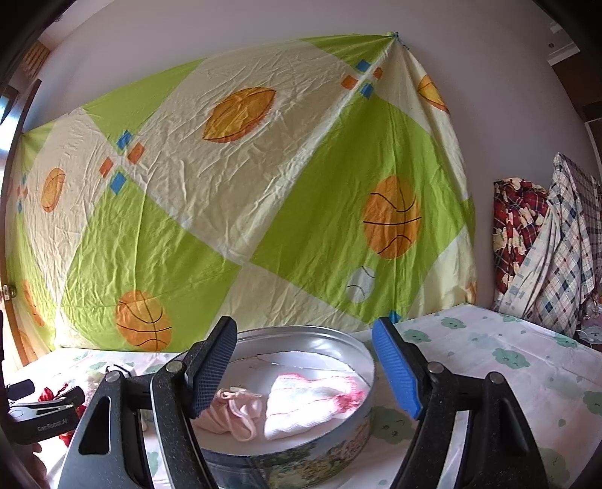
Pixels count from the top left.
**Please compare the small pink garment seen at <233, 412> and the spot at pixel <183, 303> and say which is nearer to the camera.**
small pink garment seen at <233, 412>

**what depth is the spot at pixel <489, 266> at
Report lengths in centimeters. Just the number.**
48.3

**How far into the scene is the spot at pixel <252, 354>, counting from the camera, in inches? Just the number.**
14.7

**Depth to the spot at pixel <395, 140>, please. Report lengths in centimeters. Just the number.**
42.1

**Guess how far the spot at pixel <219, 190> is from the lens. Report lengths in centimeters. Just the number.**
38.2

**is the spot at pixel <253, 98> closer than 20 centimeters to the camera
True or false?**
False.

